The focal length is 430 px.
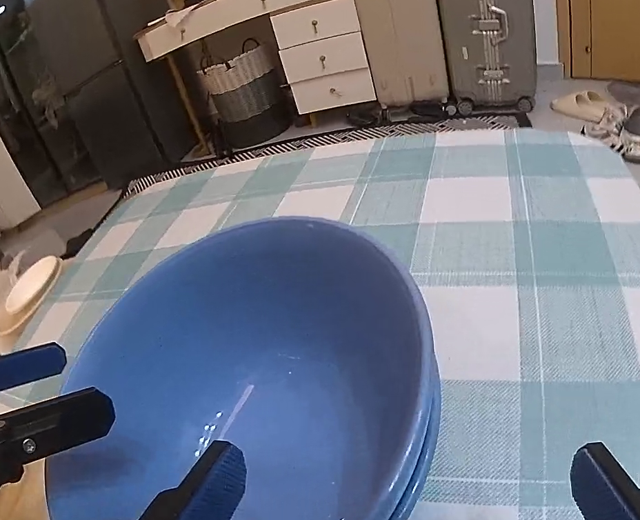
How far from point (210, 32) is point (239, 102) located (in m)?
0.42

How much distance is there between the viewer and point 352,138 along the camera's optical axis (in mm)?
1935

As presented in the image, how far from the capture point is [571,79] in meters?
1.99

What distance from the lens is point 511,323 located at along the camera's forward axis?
0.870 ft

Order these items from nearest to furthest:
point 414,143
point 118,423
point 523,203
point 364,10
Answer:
point 118,423
point 523,203
point 414,143
point 364,10

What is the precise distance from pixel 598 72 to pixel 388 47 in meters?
1.33

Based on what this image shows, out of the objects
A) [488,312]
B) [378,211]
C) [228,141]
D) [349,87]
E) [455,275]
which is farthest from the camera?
[228,141]

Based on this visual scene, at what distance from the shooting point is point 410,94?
6.111 ft

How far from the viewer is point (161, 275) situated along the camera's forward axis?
0.25m

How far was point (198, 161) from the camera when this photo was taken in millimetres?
2369

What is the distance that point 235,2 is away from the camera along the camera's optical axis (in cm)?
171.3

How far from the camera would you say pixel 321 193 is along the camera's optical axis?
0.48 m

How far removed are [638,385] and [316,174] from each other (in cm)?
42.5

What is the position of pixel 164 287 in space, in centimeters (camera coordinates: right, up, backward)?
(-9.6, -1.4, -24.7)

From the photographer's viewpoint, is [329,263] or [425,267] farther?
[425,267]

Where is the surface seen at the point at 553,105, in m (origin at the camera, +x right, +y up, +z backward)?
(1.041, 0.776, -1.678)

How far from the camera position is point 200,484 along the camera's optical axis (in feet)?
0.28

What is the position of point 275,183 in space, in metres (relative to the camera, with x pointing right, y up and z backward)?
(-0.060, 0.101, -0.545)

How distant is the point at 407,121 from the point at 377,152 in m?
1.50

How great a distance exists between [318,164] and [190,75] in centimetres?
213.3

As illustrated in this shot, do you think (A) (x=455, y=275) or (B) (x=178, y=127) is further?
(B) (x=178, y=127)

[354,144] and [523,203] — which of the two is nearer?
[523,203]

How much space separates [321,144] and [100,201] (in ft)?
5.28
